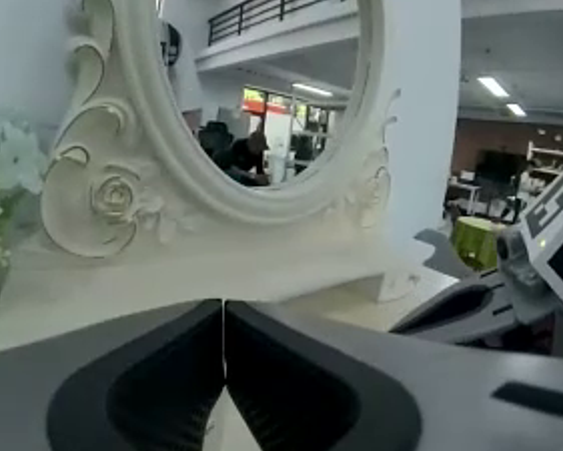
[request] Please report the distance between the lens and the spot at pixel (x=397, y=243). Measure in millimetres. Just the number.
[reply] 648
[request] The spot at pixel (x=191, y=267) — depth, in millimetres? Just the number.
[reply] 392
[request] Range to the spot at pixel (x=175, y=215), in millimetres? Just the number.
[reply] 374
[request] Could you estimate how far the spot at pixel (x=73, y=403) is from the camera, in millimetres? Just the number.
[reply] 47
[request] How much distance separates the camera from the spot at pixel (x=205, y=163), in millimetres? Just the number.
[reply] 363
